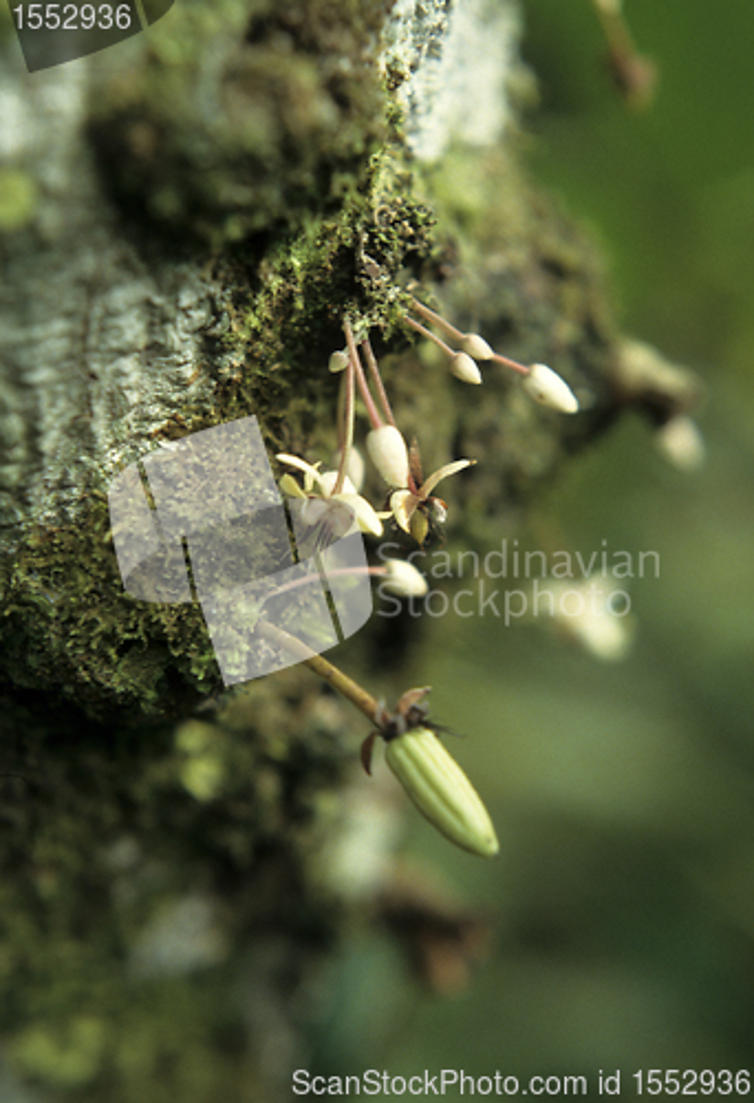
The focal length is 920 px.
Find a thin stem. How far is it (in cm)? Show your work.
Location: (345, 426)
Opposite edges: (338, 493), (349, 358)
Size in pixels = √((349 - 338)² + (493 - 358)²) = 135 px
True size ≈ 1.5 cm
Depth = focal length · true size / size in pixels = 920 · 1.5 / 135 = 10.2 cm
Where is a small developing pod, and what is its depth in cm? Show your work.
Location: (442, 790)
Opposite edges: (397, 735), (492, 857)
Size in pixels = √((492 - 397)² + (857 - 735)²) = 155 px
True size ≈ 1.5 cm
Depth = focal length · true size / size in pixels = 920 · 1.5 / 155 = 8.9 cm
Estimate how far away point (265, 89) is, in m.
0.071
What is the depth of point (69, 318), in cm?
7.7
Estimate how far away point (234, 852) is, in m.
0.141
